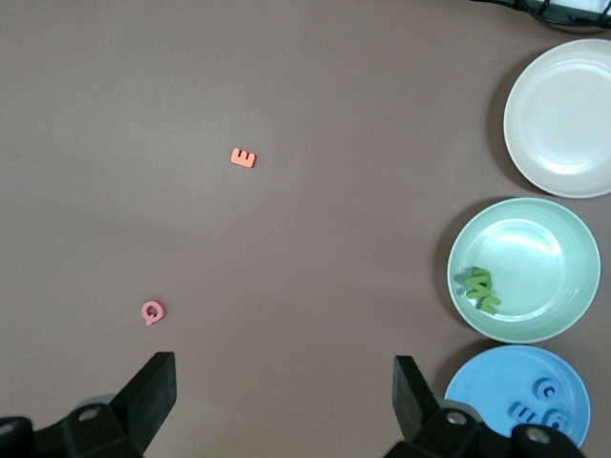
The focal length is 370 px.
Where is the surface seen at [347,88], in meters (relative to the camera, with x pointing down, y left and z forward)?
(-0.200, -0.053, 0.510)

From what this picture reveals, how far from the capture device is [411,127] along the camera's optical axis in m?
0.508

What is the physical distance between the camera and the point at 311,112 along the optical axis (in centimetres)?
51.6

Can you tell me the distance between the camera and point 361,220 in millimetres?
526

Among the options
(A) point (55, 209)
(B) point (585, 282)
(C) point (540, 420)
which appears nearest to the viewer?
(B) point (585, 282)

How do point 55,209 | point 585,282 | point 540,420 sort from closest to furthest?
point 585,282 < point 540,420 < point 55,209

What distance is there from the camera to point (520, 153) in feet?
1.611

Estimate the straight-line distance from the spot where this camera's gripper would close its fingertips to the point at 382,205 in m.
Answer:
0.389

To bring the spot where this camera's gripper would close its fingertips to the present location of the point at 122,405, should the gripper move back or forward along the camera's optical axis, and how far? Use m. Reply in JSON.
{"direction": "back", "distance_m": 0.051}

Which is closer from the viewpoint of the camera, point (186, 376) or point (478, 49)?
point (478, 49)

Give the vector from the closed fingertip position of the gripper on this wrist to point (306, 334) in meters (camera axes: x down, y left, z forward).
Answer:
(0.088, -0.008, 0.384)

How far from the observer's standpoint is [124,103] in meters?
0.535

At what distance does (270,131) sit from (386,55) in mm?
188

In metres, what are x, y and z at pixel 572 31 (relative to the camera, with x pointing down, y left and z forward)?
(-0.266, -0.347, 0.483)

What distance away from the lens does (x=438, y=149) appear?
0.509m

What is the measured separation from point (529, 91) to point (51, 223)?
0.712 metres

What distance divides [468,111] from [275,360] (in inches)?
17.70

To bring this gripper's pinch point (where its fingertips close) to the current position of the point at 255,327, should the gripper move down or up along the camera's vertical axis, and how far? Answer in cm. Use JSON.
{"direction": "down", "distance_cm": 7.9}

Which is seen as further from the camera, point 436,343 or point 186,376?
point 186,376

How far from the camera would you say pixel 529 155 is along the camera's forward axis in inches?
19.47

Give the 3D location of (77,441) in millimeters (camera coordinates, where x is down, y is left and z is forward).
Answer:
(52, 58, 92)

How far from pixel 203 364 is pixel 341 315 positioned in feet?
0.738

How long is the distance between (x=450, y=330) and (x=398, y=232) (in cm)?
16.1

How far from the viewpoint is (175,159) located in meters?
0.537

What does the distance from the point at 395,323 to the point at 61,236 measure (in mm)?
521

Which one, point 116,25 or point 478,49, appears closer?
point 478,49

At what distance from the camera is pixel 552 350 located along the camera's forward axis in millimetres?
521
